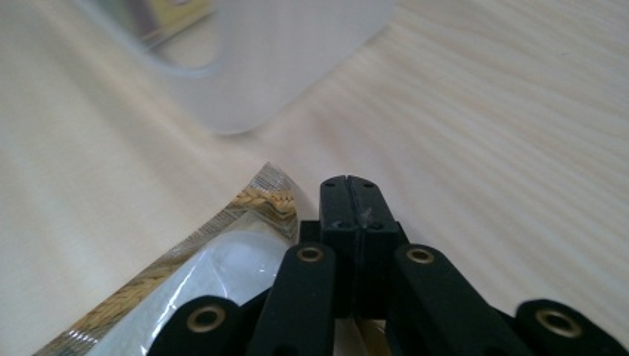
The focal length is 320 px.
The range offset of the surface at <338, 37> beyond the surface at <576, 276> is 57 mm.
The range offset of the surface at <147, 132> beyond the surface at <488, 270> is 28 mm.
The camera sees the surface at <89, 125> at a depth of 159 mm.
The surface at <123, 309> has a depth from the camera of 98 mm.
